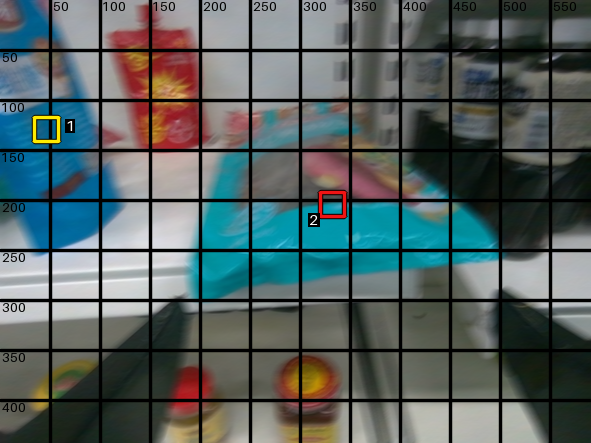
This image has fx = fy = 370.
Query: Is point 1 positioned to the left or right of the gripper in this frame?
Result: left
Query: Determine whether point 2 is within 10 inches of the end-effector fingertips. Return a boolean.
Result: True
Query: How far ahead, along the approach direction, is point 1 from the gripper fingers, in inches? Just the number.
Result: 8.1
